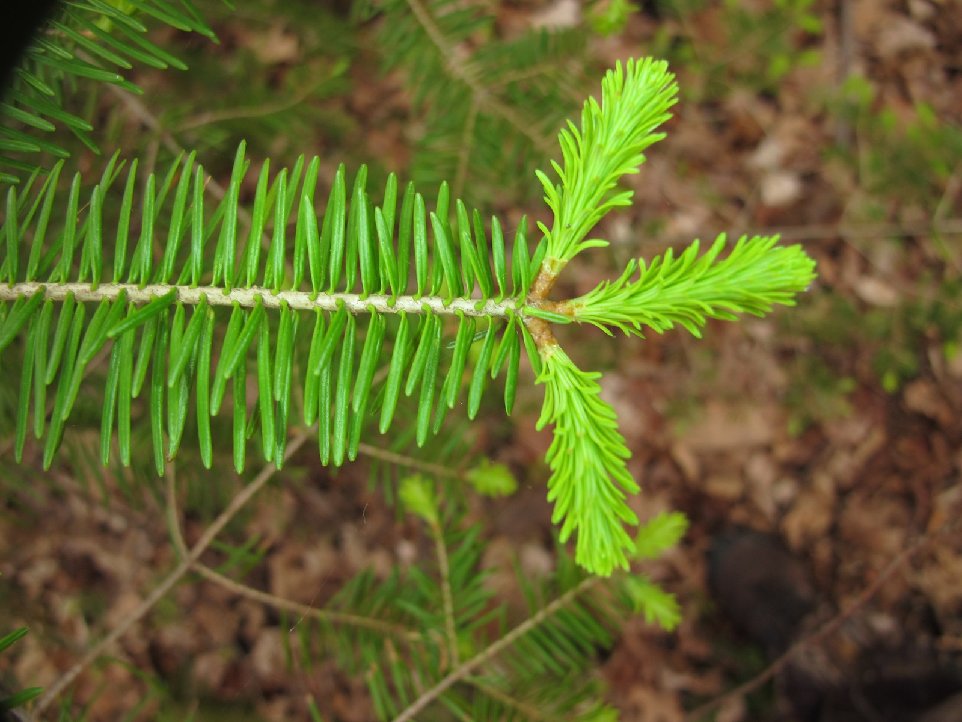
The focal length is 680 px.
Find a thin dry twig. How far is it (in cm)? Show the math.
Position in the image: (408, 461)
Edge pixels: (358, 447), (464, 478)
Size in pixels = sqrt((464 - 358)**2 + (478 - 447)**2) = 110 px
Real size ~ 3.5 cm
Distance from the camera = focal length * real size / size in pixels = 680 * 3.5 / 110 = 21.6 cm
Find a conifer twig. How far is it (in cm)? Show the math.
Position in the image: (445, 592)
Edge pixels: (436, 523), (455, 665)
Size in pixels = sqrt((455 - 436)**2 + (665 - 523)**2) = 143 px
Real size ~ 4.4 cm
Distance from the camera = focal length * real size / size in pixels = 680 * 4.4 / 143 = 20.9 cm
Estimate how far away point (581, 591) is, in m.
0.209
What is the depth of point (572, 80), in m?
0.235
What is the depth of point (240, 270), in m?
0.142
